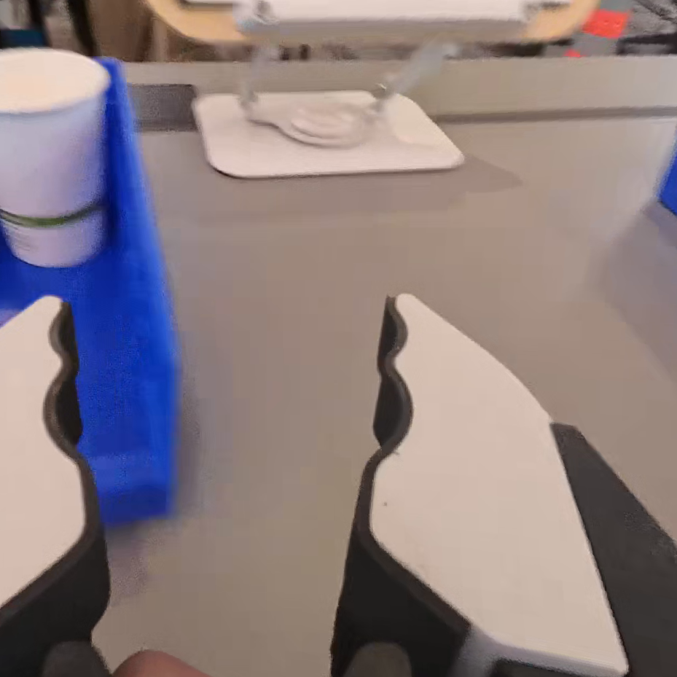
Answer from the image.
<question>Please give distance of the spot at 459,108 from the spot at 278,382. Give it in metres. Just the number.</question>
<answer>0.440</answer>
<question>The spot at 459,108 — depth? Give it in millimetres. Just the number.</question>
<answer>642</answer>
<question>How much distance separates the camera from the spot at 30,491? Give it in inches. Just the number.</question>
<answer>2.8</answer>
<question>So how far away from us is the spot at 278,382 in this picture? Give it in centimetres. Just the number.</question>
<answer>32.4</answer>
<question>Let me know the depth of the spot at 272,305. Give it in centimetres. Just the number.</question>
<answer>37.1</answer>
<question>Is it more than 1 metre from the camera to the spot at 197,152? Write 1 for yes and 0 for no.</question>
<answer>0</answer>
